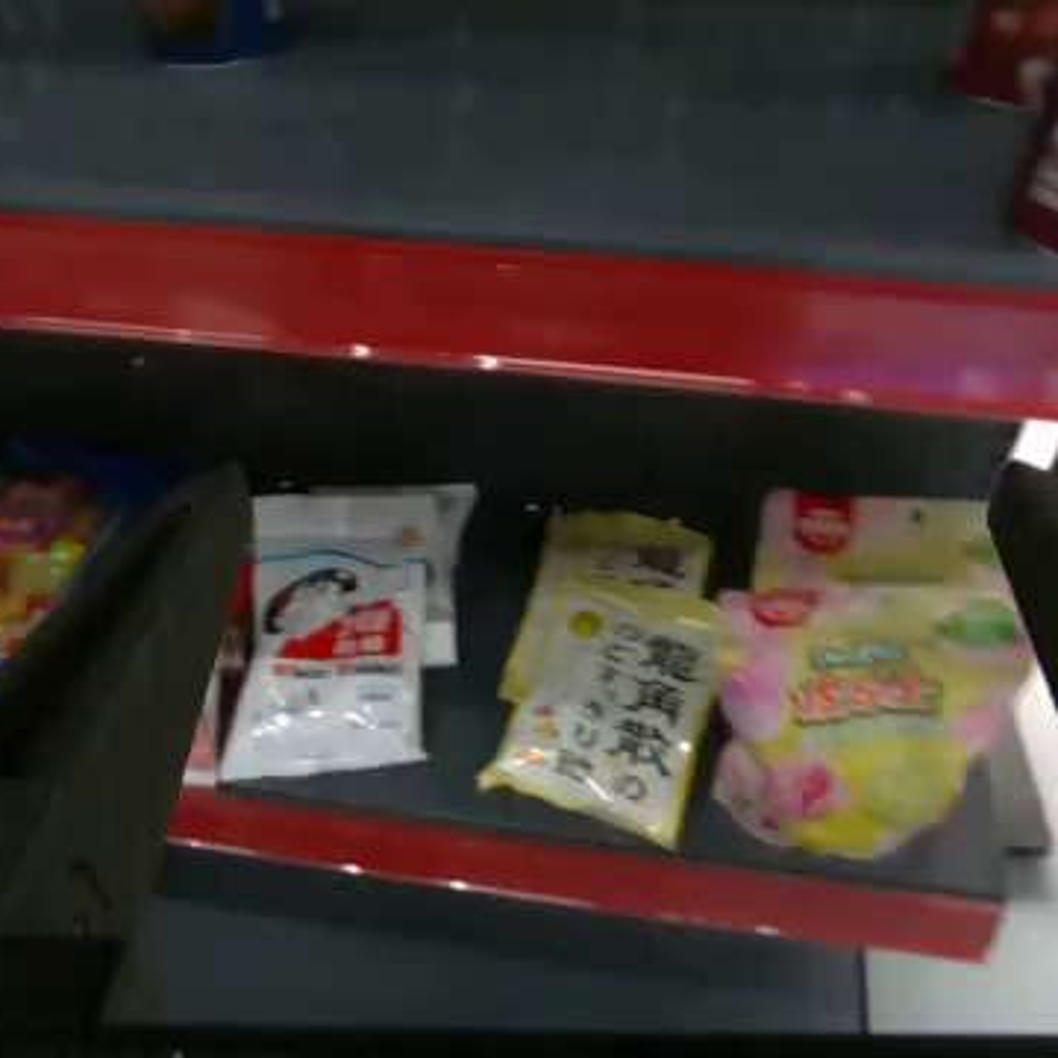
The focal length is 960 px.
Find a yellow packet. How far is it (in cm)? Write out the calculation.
Location: (606, 730)
Edges: (533, 675), (704, 730)
Span in the image = √((704 − 533)² + (730 − 675)²) = 180 px
True span ≈ 12.3 cm
Distance = focal length × true span ÷ span in the image = 960 × 12.3 ÷ 180 = 65.6 cm
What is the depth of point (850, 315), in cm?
30.1
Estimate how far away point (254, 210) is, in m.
0.32
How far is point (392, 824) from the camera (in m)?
0.63
